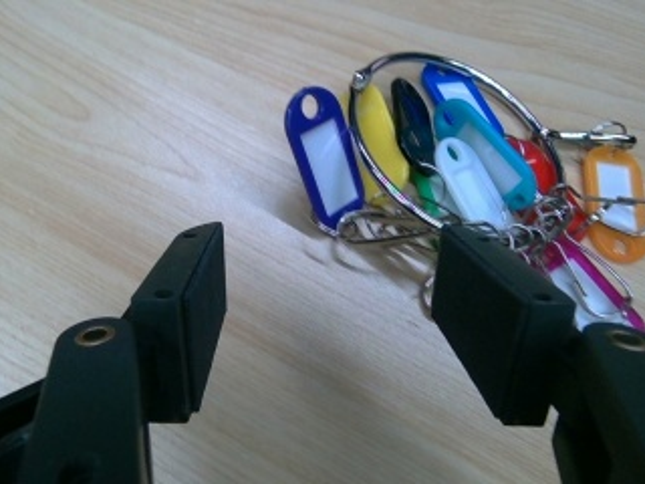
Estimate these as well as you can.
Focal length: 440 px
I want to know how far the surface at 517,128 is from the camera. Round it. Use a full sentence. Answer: The surface at 517,128 appears at a camera distance of 18 cm.
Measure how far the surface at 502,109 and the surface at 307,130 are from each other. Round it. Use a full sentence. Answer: The actual distance between the surface at 502,109 and the surface at 307,130 is close to 10 cm.
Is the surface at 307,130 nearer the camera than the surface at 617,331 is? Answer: No.
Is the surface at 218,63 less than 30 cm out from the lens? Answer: Yes.
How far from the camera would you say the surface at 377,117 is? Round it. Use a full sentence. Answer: The surface at 377,117 has a depth from the camera of 15 cm.
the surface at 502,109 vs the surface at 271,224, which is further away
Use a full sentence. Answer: Between the surface at 502,109 and the surface at 271,224, the one lying at greater depth is the surface at 502,109.
